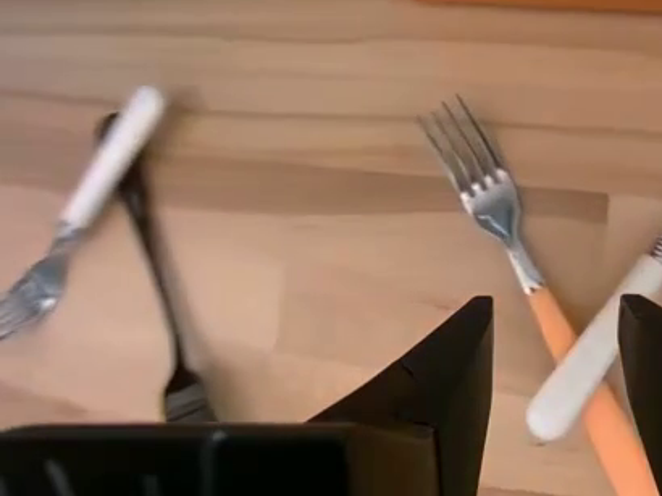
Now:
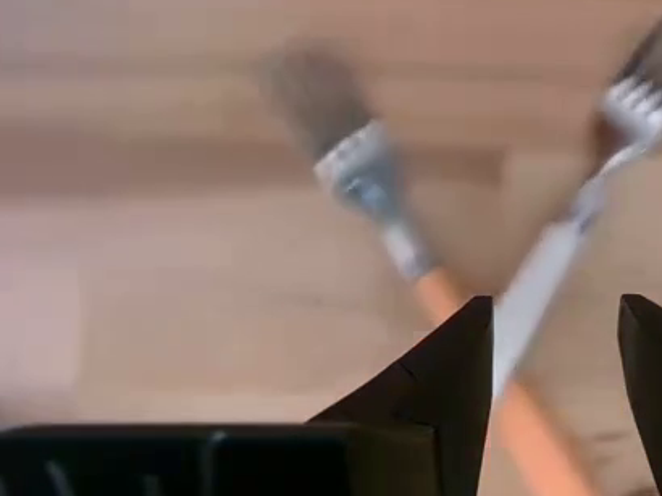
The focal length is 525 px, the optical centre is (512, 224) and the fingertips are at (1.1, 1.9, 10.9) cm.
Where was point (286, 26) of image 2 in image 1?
[445, 89]
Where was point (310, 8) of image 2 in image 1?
[464, 76]
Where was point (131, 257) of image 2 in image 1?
[318, 259]
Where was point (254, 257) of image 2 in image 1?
[408, 267]
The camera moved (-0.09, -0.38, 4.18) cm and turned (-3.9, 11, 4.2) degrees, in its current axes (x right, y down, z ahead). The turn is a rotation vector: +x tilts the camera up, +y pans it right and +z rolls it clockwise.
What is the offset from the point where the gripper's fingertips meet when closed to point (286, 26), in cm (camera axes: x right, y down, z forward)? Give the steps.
Match in image 1: (445, 89)
Lens distortion: small
With the camera's turn undone = (445, 89) rotated by (3.9, -11, -4.2) degrees = (324, 52)
Disparity in x = 324 - 286 = 38 px
Pixels from centre = 324 - 512 = -188 px
Depth = (focal length * move right - pixels from centre * move ahead) / disparity = (525 * (-0.09) - (-188) * 4.18) / 38 = (-47.25 - (-785.84)) / 38 = 738.59 / 38 = 19.4 cm
Right of the camera = (x - centre x) * depth / focal length = (286 - 512) * 19.4 / 525 = -8.4 cm
Down from the camera = (y - centre y) * depth / focal length = (26 - 224) * 19.4 / 525 = -7.3 cm
Offset = (right, down, depth) - fingertips = (-8.4, -7.3, 19.4) - (1.1, 1.9, 10.9) = (-9.5, -9.2, 8.5) cm
Would closing now pinch that exact spot? no
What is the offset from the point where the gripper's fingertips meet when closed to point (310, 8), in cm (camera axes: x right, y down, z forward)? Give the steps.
Match in image 1: (464, 76)
Lens distortion: small
With the camera's turn undone = (464, 76) rotated by (3.9, -11, -4.2) degrees = (344, 38)
Disparity in x = 344 - 310 = 34 px
Pixels from centre = 344 - 512 = -168 px
Depth = (focal length * move right - pixels from centre * move ahead) / disparity = (525 * (-0.09) - (-168) * 4.18) / 34 = (-47.25 - (-702.24)) / 34 = 654.99 / 34 = 19.3 cm
Right of the camera = (x - centre x) * depth / focal length = (310 - 512) * 19.3 / 525 = -7.4 cm
Down from the camera = (y - centre y) * depth / focal length = (8 - 224) * 19.3 / 525 = -7.9 cm
Offset = (right, down, depth) - fingertips = (-7.4, -7.9, 19.3) - (1.1, 1.9, 10.9) = (-8.5, -9.8, 8.4) cm
Would closing now pinch that exact spot? no
